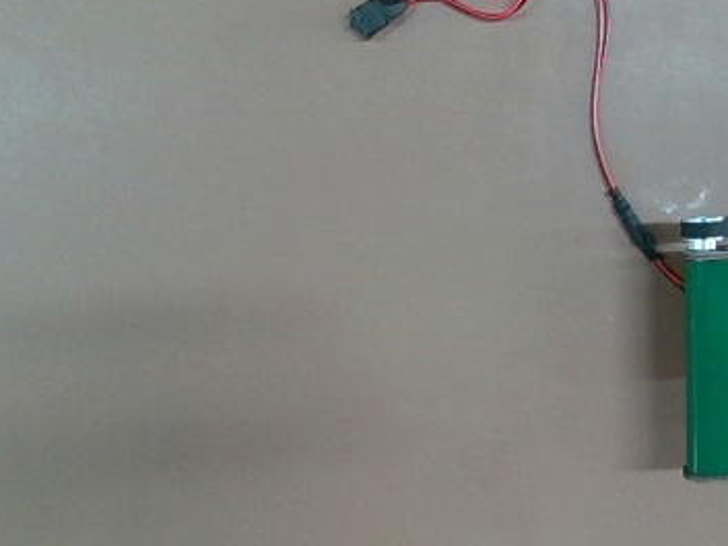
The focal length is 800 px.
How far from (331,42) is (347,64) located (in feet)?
0.061

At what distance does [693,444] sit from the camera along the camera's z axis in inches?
20.39

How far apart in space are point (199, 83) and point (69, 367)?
232 millimetres

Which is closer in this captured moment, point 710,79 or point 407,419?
point 710,79

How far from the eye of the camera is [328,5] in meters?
0.559

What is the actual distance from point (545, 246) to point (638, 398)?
0.137m

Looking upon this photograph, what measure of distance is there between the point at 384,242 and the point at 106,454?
26.9 cm

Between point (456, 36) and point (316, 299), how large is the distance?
0.693ft

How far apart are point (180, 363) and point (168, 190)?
128mm

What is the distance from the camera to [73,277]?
0.605m

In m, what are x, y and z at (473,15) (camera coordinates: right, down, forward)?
(0.076, -0.177, 0.550)

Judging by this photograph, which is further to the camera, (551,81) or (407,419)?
(407,419)

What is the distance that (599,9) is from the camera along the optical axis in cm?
54.3

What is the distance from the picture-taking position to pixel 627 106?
0.551 m

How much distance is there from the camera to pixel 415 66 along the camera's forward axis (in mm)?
560

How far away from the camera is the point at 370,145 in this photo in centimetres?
57.1

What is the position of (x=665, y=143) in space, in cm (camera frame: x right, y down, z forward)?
(21.4, -9.2, 55.3)

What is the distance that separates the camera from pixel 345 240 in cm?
58.3

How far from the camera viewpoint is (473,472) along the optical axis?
0.602 meters

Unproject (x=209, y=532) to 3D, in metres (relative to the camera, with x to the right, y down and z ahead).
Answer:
(-0.119, 0.203, 0.628)
